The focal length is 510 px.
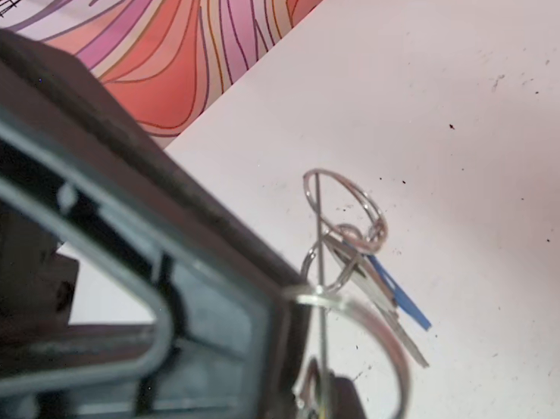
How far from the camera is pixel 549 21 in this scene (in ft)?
1.645

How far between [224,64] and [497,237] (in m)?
0.451

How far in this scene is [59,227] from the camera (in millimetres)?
69

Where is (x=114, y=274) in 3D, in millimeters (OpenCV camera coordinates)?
(-21, 7, 68)

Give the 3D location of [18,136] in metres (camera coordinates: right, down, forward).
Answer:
(-0.034, -0.009, 0.067)

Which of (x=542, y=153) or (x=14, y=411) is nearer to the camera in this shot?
(x=14, y=411)

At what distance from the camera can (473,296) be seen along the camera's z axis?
1.282ft

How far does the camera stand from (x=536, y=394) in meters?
0.342

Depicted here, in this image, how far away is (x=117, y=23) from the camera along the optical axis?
23.85 inches

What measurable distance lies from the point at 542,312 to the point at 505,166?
12.5 centimetres

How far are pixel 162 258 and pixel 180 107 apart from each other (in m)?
0.663

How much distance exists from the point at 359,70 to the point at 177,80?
0.255m

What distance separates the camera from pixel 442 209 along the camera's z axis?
439 mm

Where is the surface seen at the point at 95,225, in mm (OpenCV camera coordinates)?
(-25, 1, 71)

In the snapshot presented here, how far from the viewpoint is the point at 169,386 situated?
6.8 cm

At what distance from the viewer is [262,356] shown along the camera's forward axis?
0.064 metres

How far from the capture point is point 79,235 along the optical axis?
6.9cm

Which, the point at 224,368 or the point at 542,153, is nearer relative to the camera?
the point at 224,368

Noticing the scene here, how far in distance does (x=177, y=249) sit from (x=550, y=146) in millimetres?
441

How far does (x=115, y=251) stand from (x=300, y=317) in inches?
1.02
